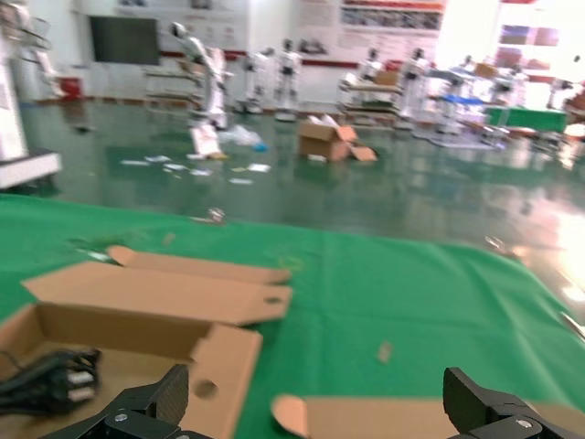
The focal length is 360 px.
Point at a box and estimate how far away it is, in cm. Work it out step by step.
Location: (324, 141)
Opposite edges: (299, 138), (348, 144)
Apparent span = sqrt((348 - 299)^2 + (144 - 138)^2) = 49 px
Real span: about 57.8 cm
Distance from the camera = focal length * real span / apparent span = 360 * 57.8 / 49 = 424.7 cm
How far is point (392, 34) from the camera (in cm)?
536.7
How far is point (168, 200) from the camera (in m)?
2.757
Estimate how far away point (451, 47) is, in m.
5.105
